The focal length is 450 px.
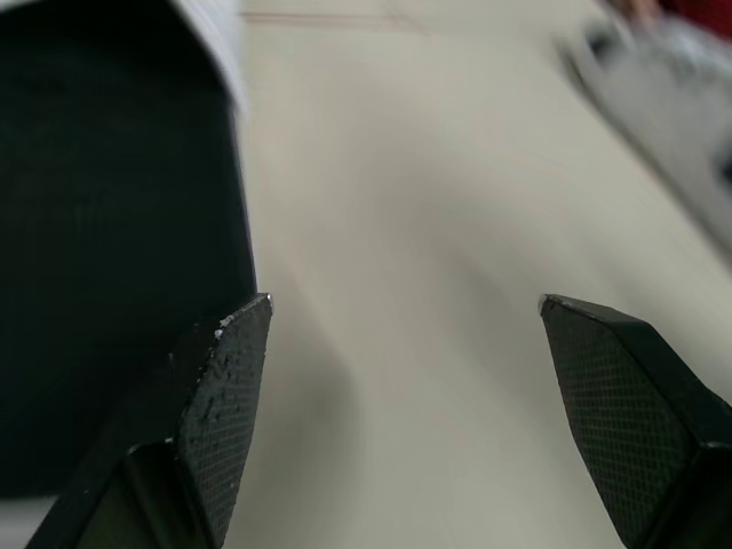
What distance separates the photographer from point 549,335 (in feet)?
0.329

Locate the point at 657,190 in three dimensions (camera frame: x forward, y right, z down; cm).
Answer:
(31.5, 20.7, -6.0)

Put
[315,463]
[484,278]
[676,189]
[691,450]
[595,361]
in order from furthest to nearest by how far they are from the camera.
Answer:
[676,189] > [484,278] > [315,463] > [595,361] > [691,450]

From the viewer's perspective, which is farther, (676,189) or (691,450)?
(676,189)

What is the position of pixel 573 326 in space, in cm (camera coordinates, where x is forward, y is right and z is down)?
(8.8, 4.1, 1.0)

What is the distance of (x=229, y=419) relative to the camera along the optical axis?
0.235 feet

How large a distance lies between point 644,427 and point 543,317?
39 mm

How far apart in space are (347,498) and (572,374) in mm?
61

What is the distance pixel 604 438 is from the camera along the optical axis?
0.249ft

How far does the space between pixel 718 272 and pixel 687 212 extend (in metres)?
0.052

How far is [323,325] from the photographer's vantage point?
0.446 ft

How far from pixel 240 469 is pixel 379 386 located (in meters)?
0.062

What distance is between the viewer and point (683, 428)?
58mm

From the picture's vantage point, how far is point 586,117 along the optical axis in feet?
1.099

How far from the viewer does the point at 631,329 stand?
0.073m

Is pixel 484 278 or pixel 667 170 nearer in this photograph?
pixel 484 278

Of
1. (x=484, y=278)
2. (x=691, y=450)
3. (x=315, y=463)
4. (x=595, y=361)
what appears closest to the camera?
(x=691, y=450)

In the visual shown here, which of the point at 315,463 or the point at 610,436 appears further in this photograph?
the point at 315,463

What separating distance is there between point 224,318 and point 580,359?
66mm

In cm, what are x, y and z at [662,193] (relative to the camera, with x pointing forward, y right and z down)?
(31.6, 21.1, -5.8)

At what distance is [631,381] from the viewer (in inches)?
2.69

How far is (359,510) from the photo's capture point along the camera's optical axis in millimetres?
108
